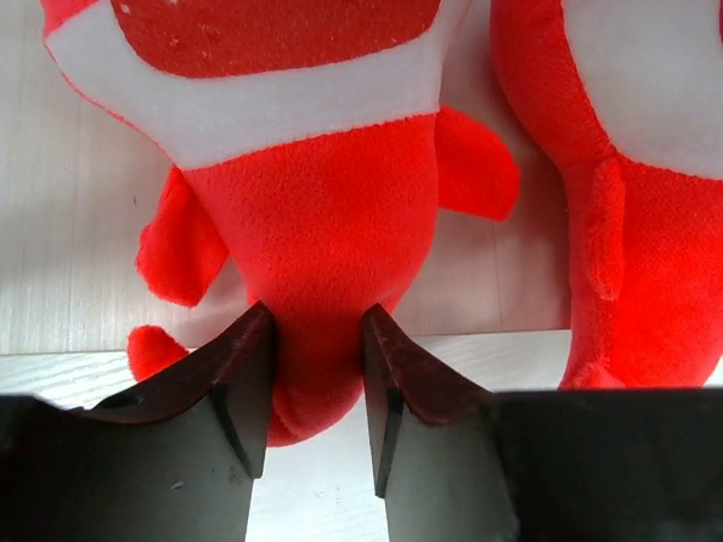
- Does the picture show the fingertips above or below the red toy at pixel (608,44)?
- In the picture, the fingertips are below the red toy at pixel (608,44).
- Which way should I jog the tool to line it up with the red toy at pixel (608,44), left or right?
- My answer: right.
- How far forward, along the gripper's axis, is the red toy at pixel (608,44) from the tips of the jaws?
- I'd say 48 millimeters.
